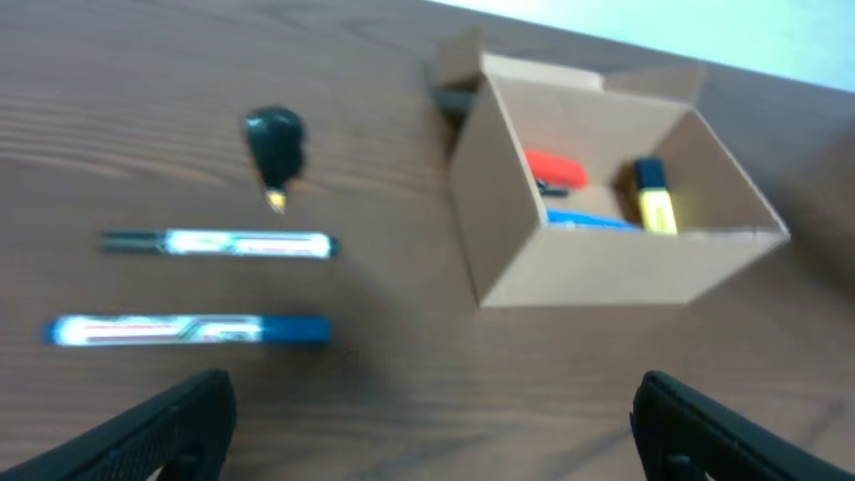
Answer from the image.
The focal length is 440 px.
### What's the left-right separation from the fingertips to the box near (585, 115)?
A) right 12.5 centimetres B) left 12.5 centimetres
A

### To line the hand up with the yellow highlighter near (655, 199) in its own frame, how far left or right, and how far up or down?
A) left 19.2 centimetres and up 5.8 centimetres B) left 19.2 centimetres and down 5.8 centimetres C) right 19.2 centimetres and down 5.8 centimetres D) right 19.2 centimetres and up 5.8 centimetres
C

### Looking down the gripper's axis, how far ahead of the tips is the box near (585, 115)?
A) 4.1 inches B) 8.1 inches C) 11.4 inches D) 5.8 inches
C

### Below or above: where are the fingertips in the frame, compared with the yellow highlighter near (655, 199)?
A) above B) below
B

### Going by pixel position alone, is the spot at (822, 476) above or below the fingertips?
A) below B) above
A

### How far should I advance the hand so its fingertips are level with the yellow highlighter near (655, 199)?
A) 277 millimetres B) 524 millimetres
A

